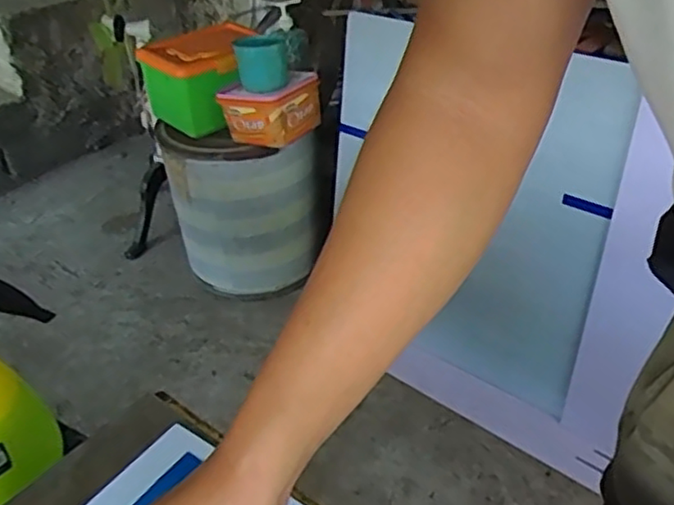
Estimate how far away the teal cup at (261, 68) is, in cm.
149.2
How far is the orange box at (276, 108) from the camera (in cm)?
157.1
